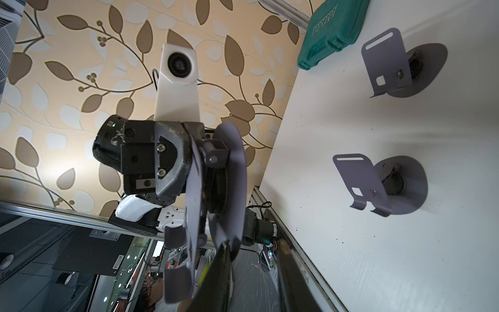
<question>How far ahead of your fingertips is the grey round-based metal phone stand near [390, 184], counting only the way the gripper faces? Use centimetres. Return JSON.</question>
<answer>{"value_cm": 15.4}</answer>
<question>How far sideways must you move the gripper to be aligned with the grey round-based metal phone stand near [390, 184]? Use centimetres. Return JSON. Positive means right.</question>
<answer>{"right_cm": 20.4}</answer>
